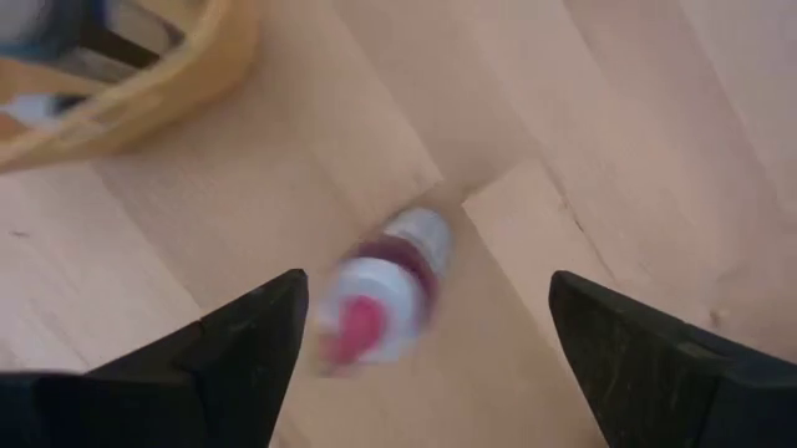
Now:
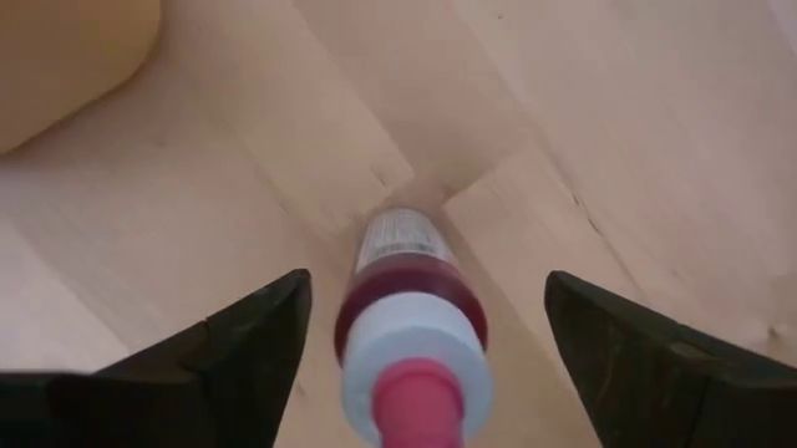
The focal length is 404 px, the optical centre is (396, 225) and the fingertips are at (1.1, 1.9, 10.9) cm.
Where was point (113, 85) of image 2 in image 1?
[219, 95]
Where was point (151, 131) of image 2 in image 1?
[241, 132]
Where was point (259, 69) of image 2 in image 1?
[328, 89]
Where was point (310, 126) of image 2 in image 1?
[363, 135]
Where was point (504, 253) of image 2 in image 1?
[508, 242]
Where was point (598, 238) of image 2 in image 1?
[581, 234]
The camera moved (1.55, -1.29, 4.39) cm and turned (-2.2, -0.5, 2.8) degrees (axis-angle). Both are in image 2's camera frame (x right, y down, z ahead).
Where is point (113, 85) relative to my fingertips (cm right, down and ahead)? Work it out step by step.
In image 1: (219, 95)
Lens distortion: small
Corrected for the turn = (219, 95) rotated by (2.2, 0.5, -2.8) degrees = (214, 87)
Parallax in x = 214 − 113 = 101 px
Pixels from centre = 214 − 396 = -182 px
Depth = (focal length × move right − pixels from centre × move ahead) / parallax = (404 × 1.55 − (-182) × 4.39) / 101 = (626.2 − (-798.98)) / 101 = 1425.18 / 101 = 14.1 cm
Right of the camera ≈ -10.0 cm
Down from the camera ≈ -5.0 cm
From the fingertips = (right, down, depth) − fingertips = (-10.0, -5.0, 14.1) − (1.1, 1.9, 10.9) = (-11.1, -6.9, 3.2) cm
Between the fingers? no
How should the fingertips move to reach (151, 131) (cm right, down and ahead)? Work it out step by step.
In image 1: (241, 132)
Lens distortion: small
Corrected for the turn = (241, 132) rotated by (2.2, 0.5, -2.8) degrees = (239, 124)
Parallax in x = 239 − 151 = 88 px
Pixels from centre = 239 − 396 = -157 px
Depth = (focal length × move right − pixels from centre × move ahead) / parallax = (404 × 1.55 − (-157) × 4.39) / 88 = (626.2 − (-689.23)) / 88 = 1315.43 / 88 = 14.9 cm
Right of the camera = (x − centre x) × depth / focal length = (151 − 396) × 14.9 / 404 = -9.0 cm
Down from the camera = (y − centre y) × depth / focal length = (131 − 225) × 14.9 / 404 = -3.5 cm
From the fingertips = (right, down, depth) − fingertips = (-9.0, -3.5, 14.9) − (1.1, 1.9, 10.9) = (-10.1, -5.4, 4.0) cm
Between the fingers? no
